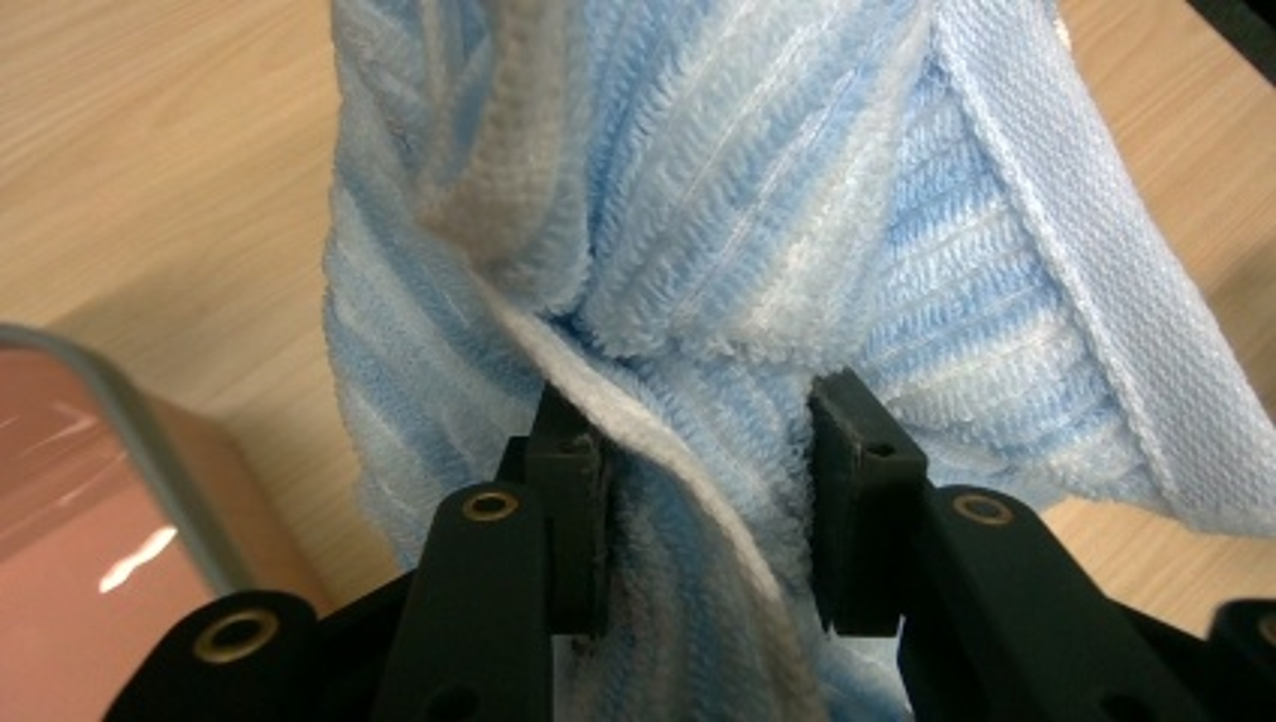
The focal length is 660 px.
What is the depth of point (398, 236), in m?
0.098
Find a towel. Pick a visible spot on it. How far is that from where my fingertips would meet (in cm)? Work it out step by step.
Where the fingertips would meet: at (693, 404), depth ~ 11.4 cm
Towel: at (687, 203), depth ~ 8.3 cm
Ahead = object depth - fingertip depth = 8.3 - 11.4 = -3.1 cm
Right of the fingertips ~ -0.3 cm
Down from the fingertips ~ -2.7 cm
Distance = sqrt(ahead**2 + right**2 + down**2) = sqrt((-3.1)**2 + (-0.3)**2 + (-2.7)**2) = 4.1 cm
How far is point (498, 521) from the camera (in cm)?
6.8
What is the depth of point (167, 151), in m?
0.282
